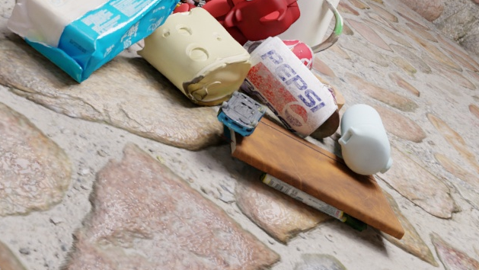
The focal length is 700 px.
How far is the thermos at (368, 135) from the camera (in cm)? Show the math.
Edge pixels: (364, 104), (364, 175)
True size across the line of sight ≈ 10.3 cm
Size in the image = 175 − 104 = 71 px
Distance from the camera = focal length × true size / size in the image = 700 × 10.3 / 71 = 101.5 cm
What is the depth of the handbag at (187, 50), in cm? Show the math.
Edge pixels: (165, 20), (238, 89)
True size across the line of sight ≈ 13.5 cm
Size in the image = √((238 − 165)² + (89 − 20)²) = 100 px
Distance from the camera = focal length × true size / size in the image = 700 × 13.5 / 100 = 94.5 cm
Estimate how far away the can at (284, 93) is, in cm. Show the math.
Edge pixels: (244, 46), (338, 123)
True size across the line of sight ≈ 17.2 cm
Size in the image = √((338 − 244)² + (123 − 46)²) = 122 px
Distance from the camera = focal length × true size / size in the image = 700 × 17.2 / 122 = 98.7 cm
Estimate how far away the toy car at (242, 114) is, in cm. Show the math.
Edge pixels: (223, 103), (258, 124)
True size across the line of sight ≈ 4.8 cm
Size in the image = √((258 − 223)² + (124 − 103)²) = 41 px
Distance from the camera = focal length × true size / size in the image = 700 × 4.8 / 41 = 82.0 cm
